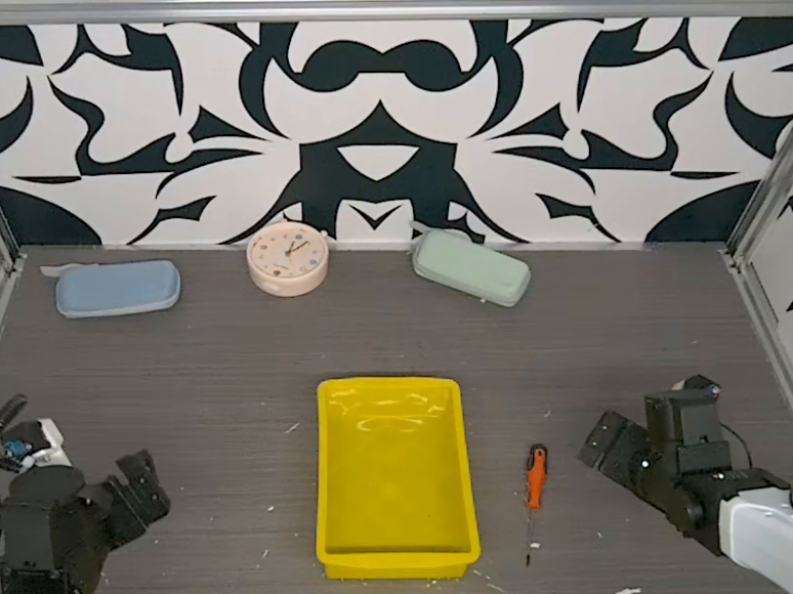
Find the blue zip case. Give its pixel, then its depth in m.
(117, 286), 1.151 m
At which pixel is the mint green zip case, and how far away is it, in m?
(483, 270), 1.183 m
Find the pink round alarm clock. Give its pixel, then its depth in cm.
(286, 259), 118.9 cm
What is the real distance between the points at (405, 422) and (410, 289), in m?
0.236
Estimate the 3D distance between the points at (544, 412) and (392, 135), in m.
0.447
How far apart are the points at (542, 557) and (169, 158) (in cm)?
75.9
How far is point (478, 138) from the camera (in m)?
1.135
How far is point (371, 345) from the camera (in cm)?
112.9
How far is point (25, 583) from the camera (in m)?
0.593
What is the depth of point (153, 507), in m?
0.740
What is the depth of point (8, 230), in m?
1.253
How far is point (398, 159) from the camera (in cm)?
115.5
